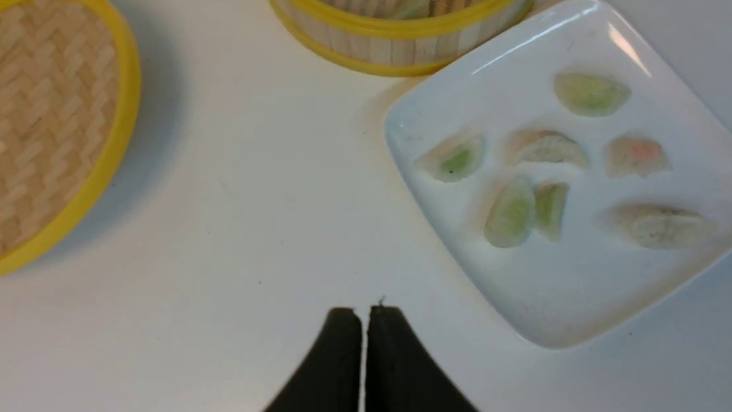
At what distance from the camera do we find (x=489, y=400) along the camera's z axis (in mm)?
432

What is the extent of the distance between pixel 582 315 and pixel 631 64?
0.22 meters

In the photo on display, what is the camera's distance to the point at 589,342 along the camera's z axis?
1.418 ft

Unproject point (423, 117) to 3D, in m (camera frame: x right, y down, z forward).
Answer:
(0.048, -0.074, 0.493)

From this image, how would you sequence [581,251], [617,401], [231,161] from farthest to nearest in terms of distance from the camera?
1. [231,161]
2. [581,251]
3. [617,401]

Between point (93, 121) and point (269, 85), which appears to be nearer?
point (93, 121)

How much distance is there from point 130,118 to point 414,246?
0.23 meters

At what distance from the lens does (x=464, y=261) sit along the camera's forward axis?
457mm

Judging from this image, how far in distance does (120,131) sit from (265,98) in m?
0.14

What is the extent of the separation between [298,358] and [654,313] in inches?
10.48

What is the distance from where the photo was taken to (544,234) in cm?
46.2

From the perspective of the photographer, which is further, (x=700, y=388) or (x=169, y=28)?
(x=169, y=28)

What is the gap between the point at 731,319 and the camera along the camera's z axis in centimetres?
44.8

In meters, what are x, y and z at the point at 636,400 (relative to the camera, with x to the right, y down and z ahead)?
(0.192, 0.139, 0.431)

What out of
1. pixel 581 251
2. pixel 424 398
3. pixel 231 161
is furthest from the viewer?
pixel 231 161

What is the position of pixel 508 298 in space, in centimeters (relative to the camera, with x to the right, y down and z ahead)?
(10.7, 6.9, 44.8)

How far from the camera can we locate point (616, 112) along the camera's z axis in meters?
0.49

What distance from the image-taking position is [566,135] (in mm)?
488

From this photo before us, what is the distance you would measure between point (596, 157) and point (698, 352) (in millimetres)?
162

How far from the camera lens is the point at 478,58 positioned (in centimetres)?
49.8

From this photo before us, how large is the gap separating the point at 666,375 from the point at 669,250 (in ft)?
0.30

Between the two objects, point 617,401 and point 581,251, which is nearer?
point 617,401

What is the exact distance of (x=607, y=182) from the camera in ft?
1.56
